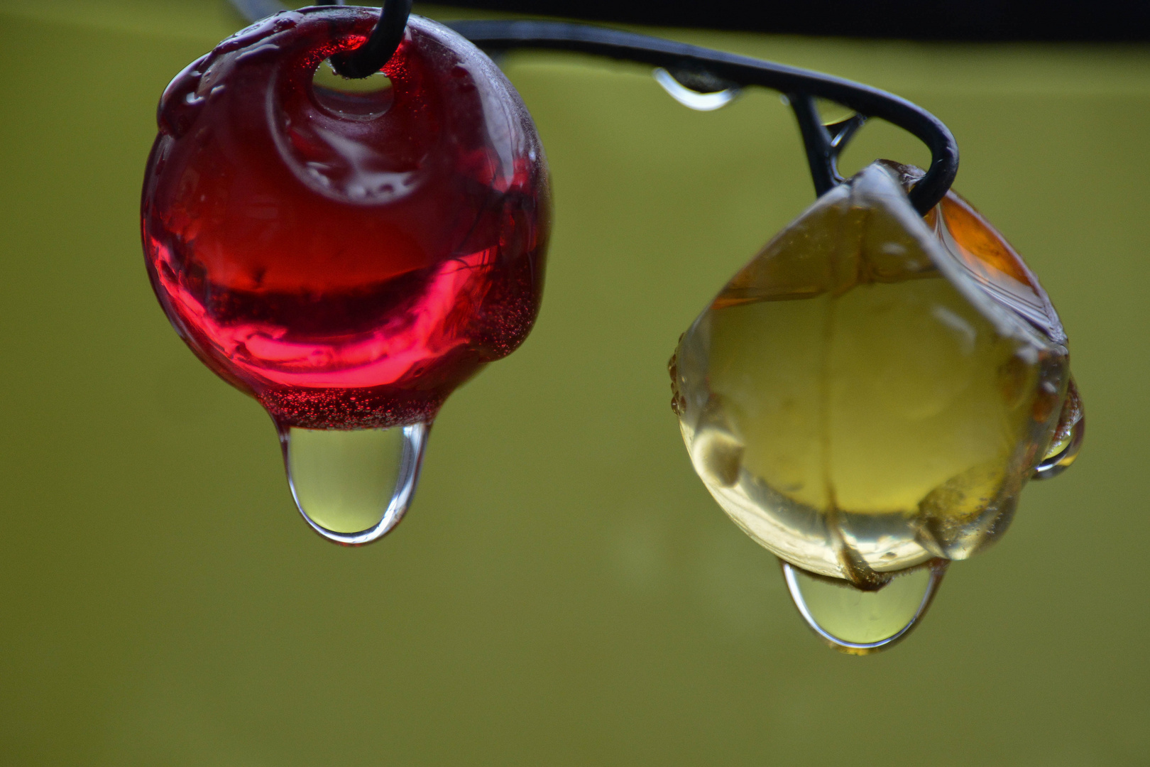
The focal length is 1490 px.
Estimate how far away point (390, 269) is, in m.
0.04
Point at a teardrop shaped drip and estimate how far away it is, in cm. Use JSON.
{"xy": [864, 607], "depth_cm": 5.3}
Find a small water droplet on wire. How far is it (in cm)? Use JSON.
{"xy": [693, 94], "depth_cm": 6.2}
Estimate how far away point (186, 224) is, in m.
0.04
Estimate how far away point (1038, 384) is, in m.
0.05
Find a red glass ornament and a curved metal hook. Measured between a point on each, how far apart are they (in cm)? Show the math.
Red glass ornament: pixel (346, 221), depth ≈ 4.4 cm
Curved metal hook: pixel (747, 76), depth ≈ 5.3 cm
Offset in the image plane ≈ 1.4 cm
Depth offset = 5.3 − 4.4 = 0.9 cm
Straight-line distance = √(offset in the image plane² + depth offset²) = √(1.4² + 0.9²) = 1.7 cm
